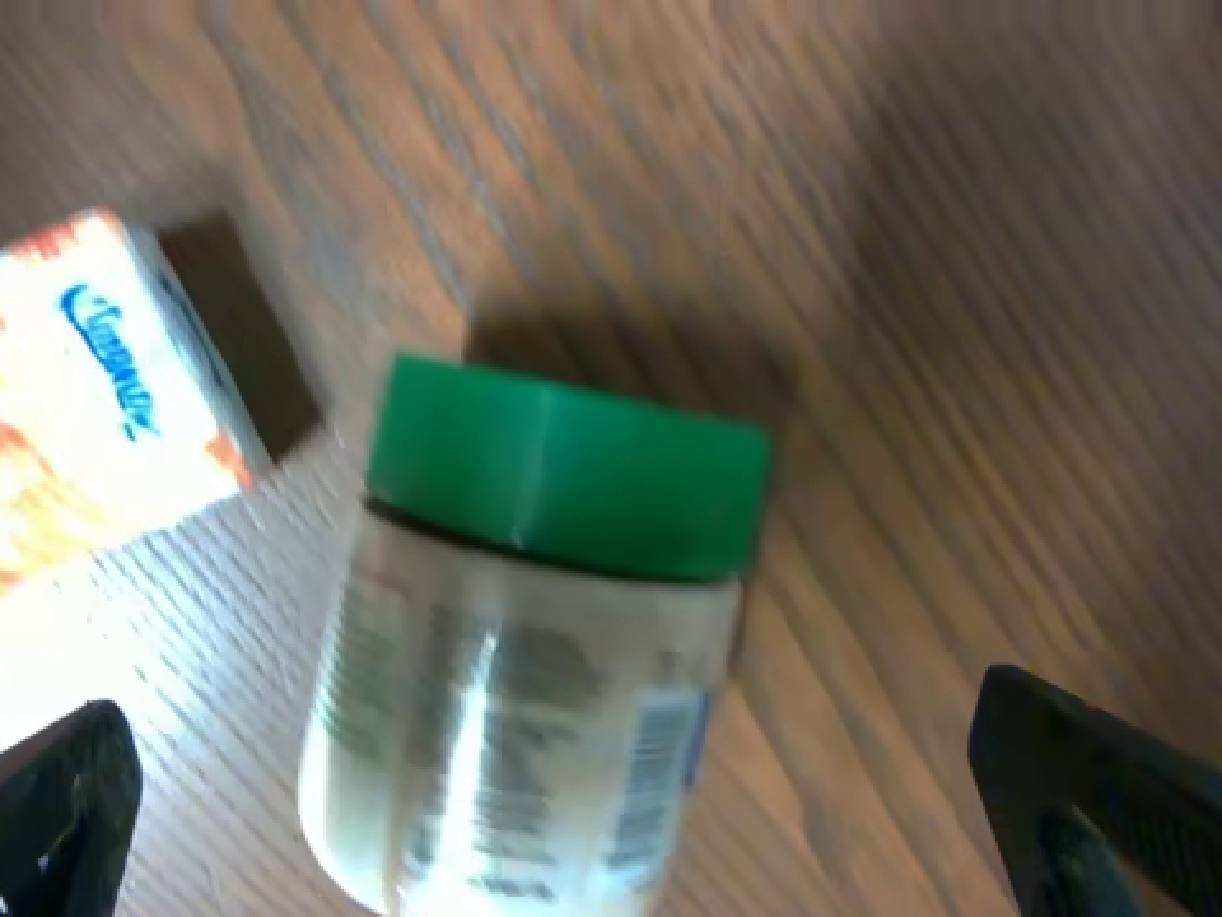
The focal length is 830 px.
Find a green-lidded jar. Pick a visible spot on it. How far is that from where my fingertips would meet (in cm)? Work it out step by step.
Where the fingertips would meet: pixel (533, 758), depth ~ 9.5 cm
Green-lidded jar: pixel (543, 485), depth ~ 11.9 cm
Ahead = object depth - fingertip depth = 11.9 - 9.5 = 2.4 cm
Right of the fingertips ~ 0.1 cm
Down from the fingertips ~ -3.0 cm
Straight-line distance = sqrt(ahead**2 + right**2 + down**2) = sqrt(2.4**2 + 0.1**2 + (-3.0)**2) = 3.8 cm
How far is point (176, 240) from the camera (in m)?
0.164
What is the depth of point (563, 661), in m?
0.117
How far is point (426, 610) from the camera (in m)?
0.120
